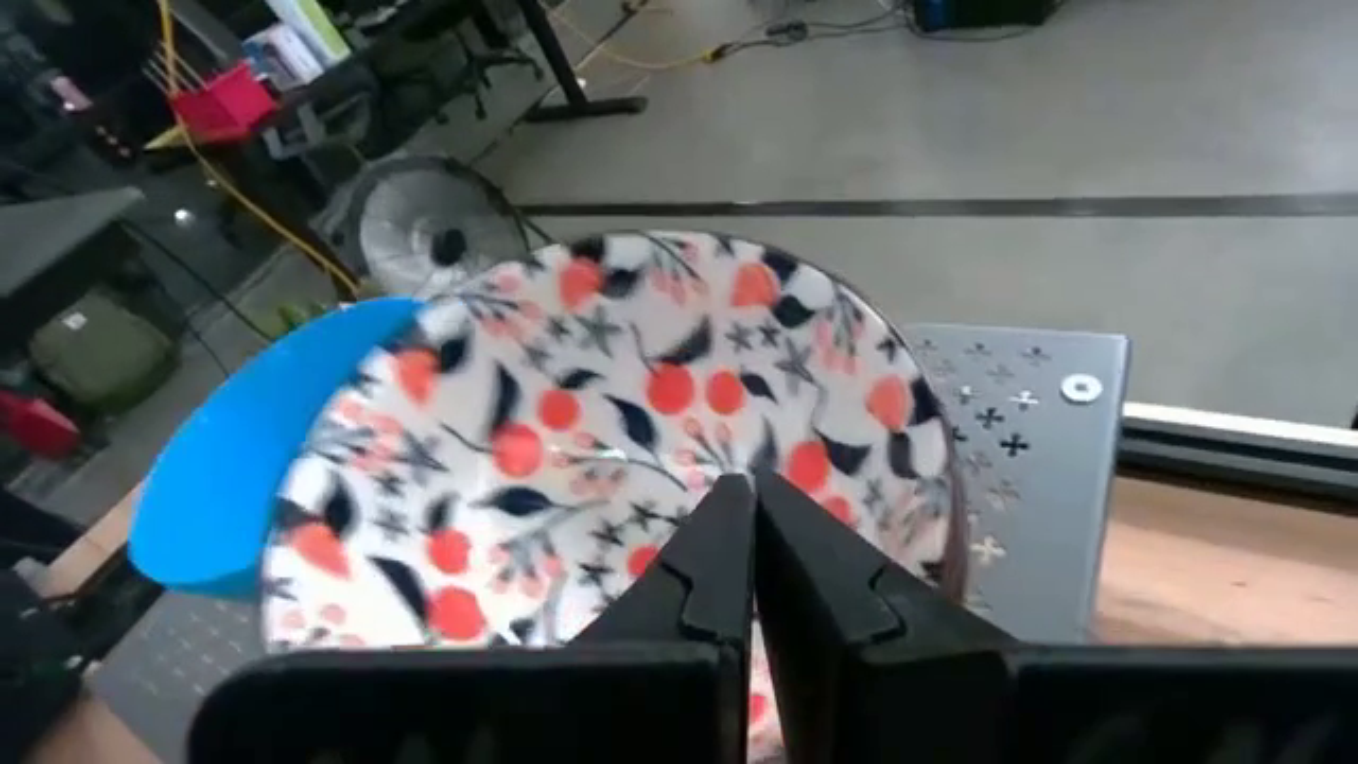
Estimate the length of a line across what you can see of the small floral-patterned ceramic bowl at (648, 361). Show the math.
Actual size ≈ 12.3 cm
Opposite edges: (287, 477), (933, 394)
Size in the image = √((933 - 287)² + (477 - 394)²) = 651 px
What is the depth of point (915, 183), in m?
1.95
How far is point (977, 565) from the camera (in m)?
0.17
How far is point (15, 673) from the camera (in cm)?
44.2
